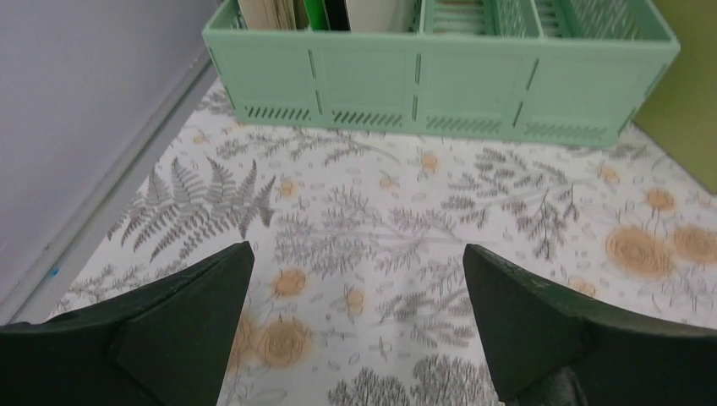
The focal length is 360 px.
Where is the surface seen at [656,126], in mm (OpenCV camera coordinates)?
(242, -66, 293)

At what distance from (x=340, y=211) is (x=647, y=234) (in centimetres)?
21.5

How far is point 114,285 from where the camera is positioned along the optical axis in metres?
0.248

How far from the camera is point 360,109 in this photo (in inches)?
11.96

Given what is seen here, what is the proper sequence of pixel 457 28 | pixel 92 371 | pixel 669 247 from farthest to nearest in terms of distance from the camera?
pixel 457 28, pixel 669 247, pixel 92 371

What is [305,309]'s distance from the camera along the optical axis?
230 mm

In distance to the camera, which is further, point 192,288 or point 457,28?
point 457,28

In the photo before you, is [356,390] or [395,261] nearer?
[356,390]

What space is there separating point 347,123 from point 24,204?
0.895ft

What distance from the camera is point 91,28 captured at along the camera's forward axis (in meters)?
0.328

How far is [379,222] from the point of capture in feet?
0.875

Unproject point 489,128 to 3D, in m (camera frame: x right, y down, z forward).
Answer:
(0.106, -0.065, 0.299)

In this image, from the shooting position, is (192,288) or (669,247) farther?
(669,247)

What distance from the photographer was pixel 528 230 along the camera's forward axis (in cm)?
25.5

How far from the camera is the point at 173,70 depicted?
16.93 inches

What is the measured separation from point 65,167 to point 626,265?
0.451 m

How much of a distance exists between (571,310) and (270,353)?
0.181 m

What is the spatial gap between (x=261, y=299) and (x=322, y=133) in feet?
0.517

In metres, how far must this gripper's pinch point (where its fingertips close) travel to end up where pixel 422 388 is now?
0.103

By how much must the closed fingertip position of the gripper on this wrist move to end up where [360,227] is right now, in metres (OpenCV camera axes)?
(0.002, -0.004, 0.116)

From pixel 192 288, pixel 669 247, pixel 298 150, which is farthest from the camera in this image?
pixel 298 150

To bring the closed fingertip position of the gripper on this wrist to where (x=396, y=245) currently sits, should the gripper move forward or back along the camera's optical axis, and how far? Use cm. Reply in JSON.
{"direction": "forward", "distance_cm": 10.5}

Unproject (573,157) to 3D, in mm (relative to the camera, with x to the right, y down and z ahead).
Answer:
(173, -40, 293)

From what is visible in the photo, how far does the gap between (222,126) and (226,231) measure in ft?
0.395

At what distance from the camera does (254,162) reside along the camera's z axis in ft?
1.012

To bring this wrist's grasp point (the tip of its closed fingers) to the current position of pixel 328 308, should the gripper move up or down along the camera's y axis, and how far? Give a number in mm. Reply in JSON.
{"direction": "down", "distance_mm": 45}

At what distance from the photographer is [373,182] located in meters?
0.289
